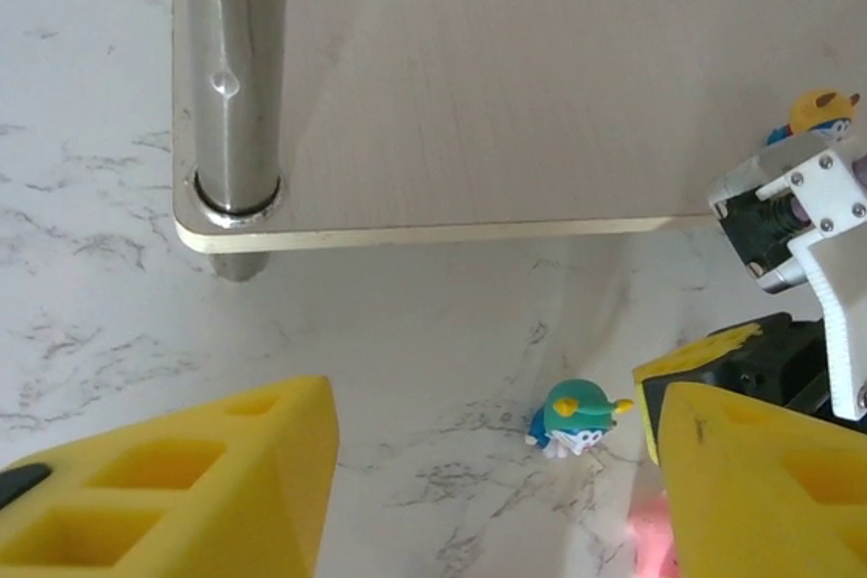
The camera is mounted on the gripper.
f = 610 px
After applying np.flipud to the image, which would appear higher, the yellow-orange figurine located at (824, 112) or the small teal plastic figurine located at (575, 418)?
The small teal plastic figurine
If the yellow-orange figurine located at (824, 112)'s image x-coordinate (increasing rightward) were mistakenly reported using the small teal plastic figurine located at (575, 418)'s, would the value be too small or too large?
Too small
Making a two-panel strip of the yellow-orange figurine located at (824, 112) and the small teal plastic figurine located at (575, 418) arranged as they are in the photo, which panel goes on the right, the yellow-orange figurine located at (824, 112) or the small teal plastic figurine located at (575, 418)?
The yellow-orange figurine
